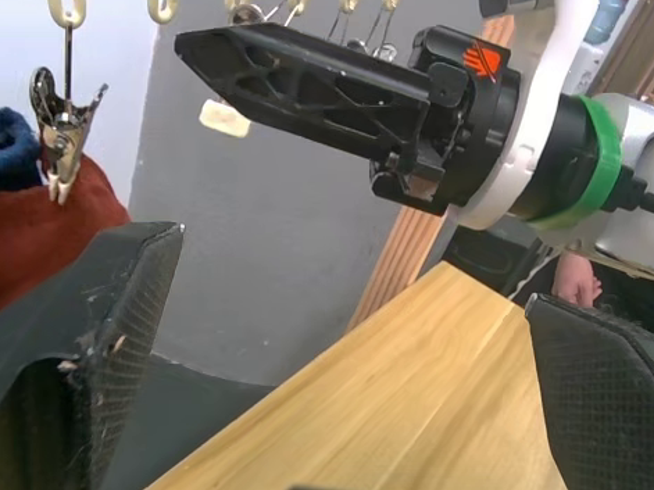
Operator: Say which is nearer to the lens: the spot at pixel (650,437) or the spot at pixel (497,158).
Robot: The spot at pixel (650,437)
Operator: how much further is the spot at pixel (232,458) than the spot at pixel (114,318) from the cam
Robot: 288 millimetres
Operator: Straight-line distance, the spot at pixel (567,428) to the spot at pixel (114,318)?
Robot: 71 millimetres
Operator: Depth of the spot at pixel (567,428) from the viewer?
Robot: 88 millimetres
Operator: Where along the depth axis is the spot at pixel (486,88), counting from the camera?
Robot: 160 millimetres
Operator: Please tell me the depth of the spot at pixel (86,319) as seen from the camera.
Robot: 65 millimetres
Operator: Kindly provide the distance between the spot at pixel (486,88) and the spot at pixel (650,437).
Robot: 115 millimetres
